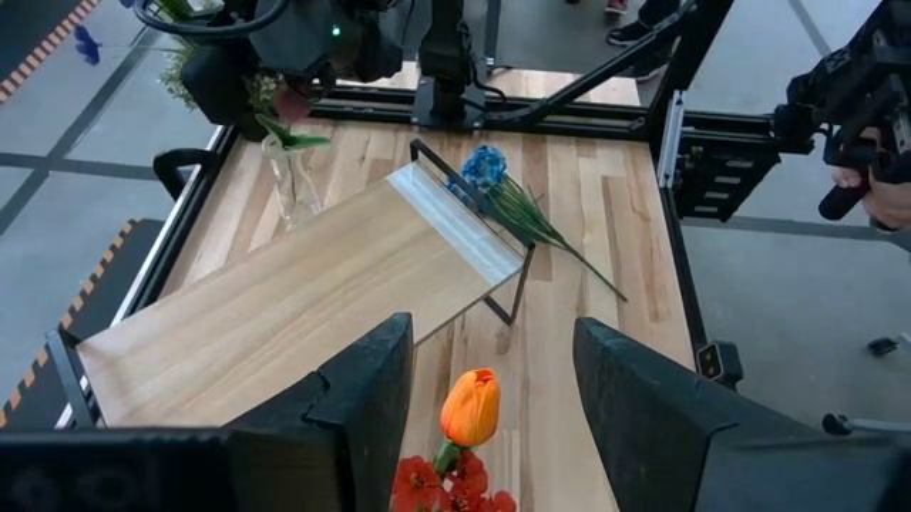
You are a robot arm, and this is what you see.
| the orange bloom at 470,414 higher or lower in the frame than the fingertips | lower |
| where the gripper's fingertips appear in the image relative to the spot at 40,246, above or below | below |
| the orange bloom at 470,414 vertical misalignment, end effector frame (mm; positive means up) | -114 |
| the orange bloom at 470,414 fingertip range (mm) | 162 |
